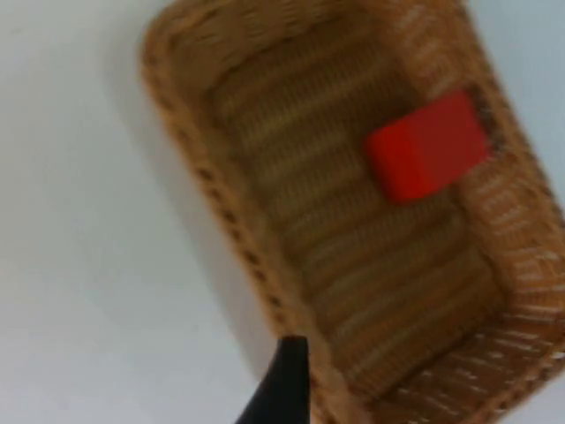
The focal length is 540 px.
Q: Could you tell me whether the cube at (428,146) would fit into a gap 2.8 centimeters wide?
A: Nope
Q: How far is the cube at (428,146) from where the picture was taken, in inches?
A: Depth: 12.6 inches.
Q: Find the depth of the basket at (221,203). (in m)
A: 0.301 meters.
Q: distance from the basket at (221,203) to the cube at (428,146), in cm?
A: Somewhere around 12.6 centimeters.
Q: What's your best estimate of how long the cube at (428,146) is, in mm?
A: I'd say 71 millimeters.
